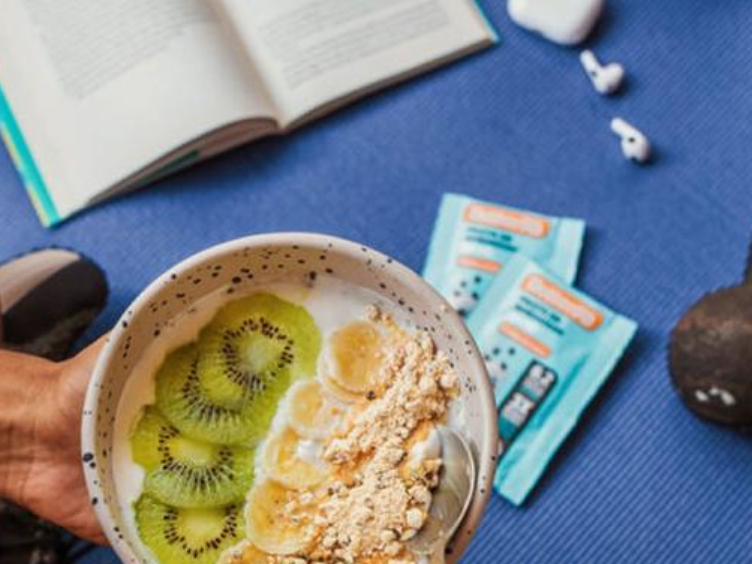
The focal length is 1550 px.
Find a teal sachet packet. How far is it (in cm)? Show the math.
Position in the image: (543, 365)
Endpoints: (519, 503), (555, 276)
Size in the image = √((555 − 519)² + (503 − 276)²) = 230 px
Actual size ≈ 11.8 cm
Distance from the camera = focal length × actual size / size in the image = 1550 × 11.8 / 230 = 79.5 cm
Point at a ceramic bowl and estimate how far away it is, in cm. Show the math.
Position in the image: (237, 282)
Endpoints: (120, 557), (402, 267)
Size in the image = √((402 − 120)² + (557 − 267)²) = 405 px
Actual size ≈ 14.3 cm
Distance from the camera = focal length × actual size / size in the image = 1550 × 14.3 / 405 = 54.7 cm
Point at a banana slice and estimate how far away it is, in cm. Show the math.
Position in the image: (277, 519)
Endpoints: (253, 486), (300, 552)
Size in the image = √((300 − 253)² + (552 − 486)²) = 81 px
Actual size ≈ 2.9 cm
Distance from the camera = focal length × actual size / size in the image = 1550 × 2.9 / 81 = 55.5 cm
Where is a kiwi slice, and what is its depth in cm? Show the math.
Position in the image: (256, 347)
Endpoints: (199, 376), (313, 320)
Size in the image = √((313 − 199)² + (376 − 320)²) = 127 px
Actual size ≈ 4.7 cm
Distance from the camera = focal length × actual size / size in the image = 1550 × 4.7 / 127 = 57.4 cm
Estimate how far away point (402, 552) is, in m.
0.540
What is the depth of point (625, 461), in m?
0.788
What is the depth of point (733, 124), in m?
0.814
